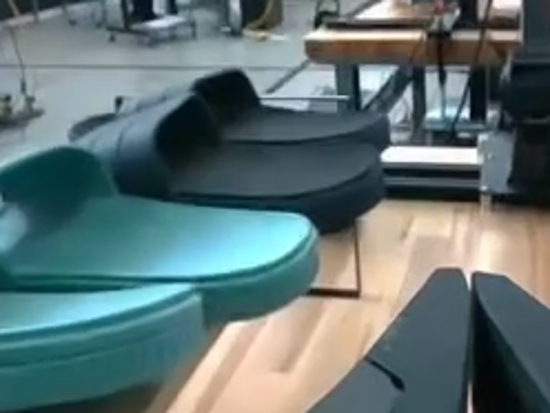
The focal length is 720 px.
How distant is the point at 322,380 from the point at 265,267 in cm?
23.4

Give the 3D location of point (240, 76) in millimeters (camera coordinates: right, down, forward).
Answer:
(-24, -102, 574)

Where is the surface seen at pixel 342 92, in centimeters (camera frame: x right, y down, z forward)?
(20.2, -33.3, 208.2)

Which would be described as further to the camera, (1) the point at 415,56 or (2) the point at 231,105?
(1) the point at 415,56

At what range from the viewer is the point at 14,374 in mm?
252

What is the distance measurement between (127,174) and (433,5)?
1830 millimetres

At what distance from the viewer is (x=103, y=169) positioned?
435 mm

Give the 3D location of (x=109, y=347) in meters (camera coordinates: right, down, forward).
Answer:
(-0.053, 0.046, 0.254)

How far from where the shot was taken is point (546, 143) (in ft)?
2.500

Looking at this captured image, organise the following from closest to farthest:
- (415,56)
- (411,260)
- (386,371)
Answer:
(386,371) → (411,260) → (415,56)

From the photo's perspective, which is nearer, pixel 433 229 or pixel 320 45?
pixel 433 229

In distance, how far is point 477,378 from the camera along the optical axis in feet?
0.293

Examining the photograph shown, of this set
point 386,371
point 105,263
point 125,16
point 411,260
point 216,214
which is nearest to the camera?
point 386,371

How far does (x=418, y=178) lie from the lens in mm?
855

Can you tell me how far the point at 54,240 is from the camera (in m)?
0.398

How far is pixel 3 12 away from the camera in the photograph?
15.396ft

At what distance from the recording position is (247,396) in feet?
1.779

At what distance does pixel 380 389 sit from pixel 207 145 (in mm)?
447

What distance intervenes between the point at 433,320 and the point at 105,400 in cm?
25.2

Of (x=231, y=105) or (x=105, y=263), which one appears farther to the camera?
(x=231, y=105)

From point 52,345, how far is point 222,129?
1.013 ft

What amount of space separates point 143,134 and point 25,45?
5.751 metres

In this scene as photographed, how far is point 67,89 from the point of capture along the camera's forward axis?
482.9 cm
